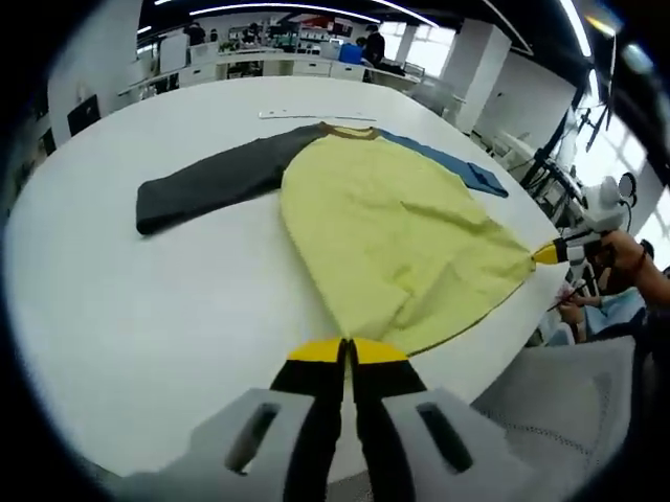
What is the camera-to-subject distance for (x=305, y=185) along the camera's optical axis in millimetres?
258

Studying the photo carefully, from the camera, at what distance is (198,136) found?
1.044 feet

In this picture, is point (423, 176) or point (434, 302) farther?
point (423, 176)

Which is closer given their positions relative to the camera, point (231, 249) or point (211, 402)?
point (211, 402)

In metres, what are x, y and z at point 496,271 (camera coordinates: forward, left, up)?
(0.246, -0.205, -0.035)

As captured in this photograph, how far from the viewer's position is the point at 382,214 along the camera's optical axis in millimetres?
252

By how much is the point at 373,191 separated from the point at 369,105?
0.516m

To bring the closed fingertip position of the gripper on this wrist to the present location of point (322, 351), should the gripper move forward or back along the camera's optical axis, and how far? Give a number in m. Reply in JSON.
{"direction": "back", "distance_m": 0.031}

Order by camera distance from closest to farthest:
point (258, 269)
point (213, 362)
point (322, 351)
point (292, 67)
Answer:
point (322, 351) < point (213, 362) < point (258, 269) < point (292, 67)

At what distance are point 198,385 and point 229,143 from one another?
0.354 meters

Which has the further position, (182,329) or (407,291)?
(407,291)

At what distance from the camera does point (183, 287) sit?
15.9 centimetres

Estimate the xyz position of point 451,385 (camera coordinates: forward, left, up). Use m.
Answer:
(0.154, -0.097, -0.127)

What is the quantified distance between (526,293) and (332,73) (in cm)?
245.8

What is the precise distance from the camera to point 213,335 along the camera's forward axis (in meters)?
0.143

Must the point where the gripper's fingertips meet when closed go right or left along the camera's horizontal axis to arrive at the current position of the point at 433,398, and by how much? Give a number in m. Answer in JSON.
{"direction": "right", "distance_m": 0.032}

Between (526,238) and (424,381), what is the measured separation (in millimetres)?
374

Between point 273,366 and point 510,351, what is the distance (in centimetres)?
25.5

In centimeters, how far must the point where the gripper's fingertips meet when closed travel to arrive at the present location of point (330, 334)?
4.9

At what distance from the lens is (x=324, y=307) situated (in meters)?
0.181

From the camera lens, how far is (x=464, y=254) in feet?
0.819

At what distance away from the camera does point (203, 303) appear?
0.156 meters

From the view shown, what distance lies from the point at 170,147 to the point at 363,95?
0.684m

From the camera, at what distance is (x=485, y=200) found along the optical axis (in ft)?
1.242

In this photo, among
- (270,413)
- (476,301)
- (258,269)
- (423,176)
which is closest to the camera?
(270,413)

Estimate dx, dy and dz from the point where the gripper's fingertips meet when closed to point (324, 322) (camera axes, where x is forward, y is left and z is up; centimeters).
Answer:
(4.8, 1.5, -1.2)

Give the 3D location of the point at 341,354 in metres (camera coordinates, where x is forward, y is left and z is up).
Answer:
(0.097, 0.002, -0.052)
